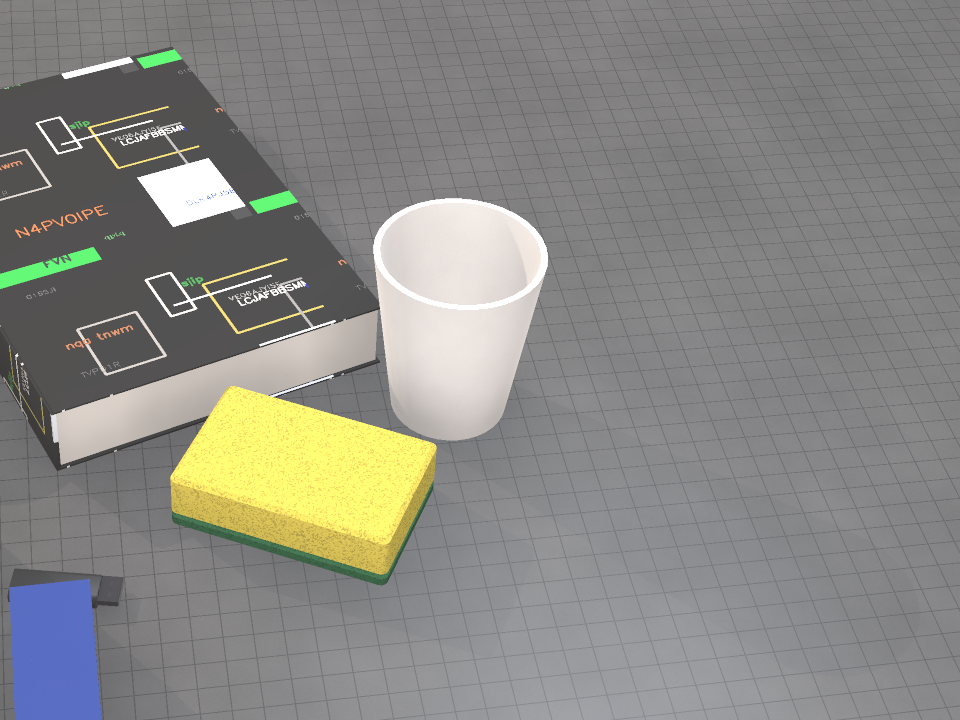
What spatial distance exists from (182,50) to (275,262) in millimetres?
243

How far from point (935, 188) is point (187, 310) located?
1.424 feet

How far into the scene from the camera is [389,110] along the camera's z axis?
1112mm

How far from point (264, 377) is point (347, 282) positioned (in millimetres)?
62

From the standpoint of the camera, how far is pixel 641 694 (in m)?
0.817

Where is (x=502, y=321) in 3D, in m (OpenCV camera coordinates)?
(0.010, -0.017, 0.863)

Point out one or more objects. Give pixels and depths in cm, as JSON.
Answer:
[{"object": "sponge", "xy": [304, 484], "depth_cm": 85.1}]

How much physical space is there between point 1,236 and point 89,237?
0.137 ft

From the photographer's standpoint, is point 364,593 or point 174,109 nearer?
point 364,593

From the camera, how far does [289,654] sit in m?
0.819

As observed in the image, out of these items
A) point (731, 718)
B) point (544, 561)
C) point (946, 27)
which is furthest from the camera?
point (946, 27)

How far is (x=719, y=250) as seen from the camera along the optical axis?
40.95 inches

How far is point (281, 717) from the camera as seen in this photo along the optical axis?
795 millimetres

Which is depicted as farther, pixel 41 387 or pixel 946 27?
pixel 946 27

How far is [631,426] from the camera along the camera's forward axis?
36.84 inches

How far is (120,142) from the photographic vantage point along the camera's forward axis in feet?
3.318

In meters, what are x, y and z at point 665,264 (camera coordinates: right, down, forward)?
(0.097, -0.050, 1.028)

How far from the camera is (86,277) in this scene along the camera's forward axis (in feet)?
3.055
